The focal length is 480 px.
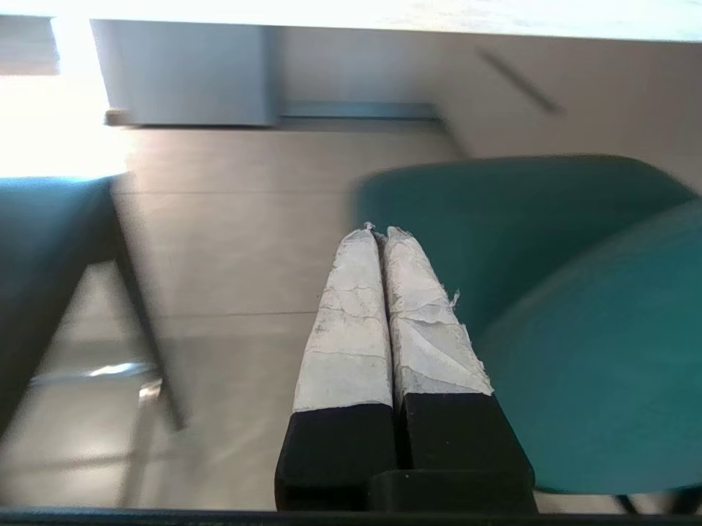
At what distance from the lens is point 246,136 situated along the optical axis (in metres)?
1.980

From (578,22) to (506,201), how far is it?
0.268 metres

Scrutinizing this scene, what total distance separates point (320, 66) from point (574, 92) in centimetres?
116.2

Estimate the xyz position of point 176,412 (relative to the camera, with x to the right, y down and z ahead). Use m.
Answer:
(-0.338, 0.289, 0.893)

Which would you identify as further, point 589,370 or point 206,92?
point 206,92

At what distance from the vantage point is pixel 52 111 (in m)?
2.019

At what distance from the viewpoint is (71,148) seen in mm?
1798

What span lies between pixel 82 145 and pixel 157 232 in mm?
712

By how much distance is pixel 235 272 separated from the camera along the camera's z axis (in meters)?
1.331

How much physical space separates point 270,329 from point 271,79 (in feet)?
3.974

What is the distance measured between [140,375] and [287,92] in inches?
57.74

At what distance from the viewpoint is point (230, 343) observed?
112.8 cm

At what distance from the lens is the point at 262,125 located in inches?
80.87

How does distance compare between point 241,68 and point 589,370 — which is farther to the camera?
point 241,68

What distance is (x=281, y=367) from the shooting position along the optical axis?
3.567 ft

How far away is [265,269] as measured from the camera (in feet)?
4.421

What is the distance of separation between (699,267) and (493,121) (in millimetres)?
1572

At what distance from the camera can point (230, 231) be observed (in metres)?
1.471

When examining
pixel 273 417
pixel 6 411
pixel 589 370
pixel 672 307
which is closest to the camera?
pixel 672 307

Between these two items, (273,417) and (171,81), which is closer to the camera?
(273,417)

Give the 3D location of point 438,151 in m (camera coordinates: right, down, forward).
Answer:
(0.366, -0.472, 2.015)

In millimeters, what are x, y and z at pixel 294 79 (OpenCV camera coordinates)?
(-249, -796, 2048)

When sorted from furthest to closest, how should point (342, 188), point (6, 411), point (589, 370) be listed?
point (342, 188)
point (6, 411)
point (589, 370)
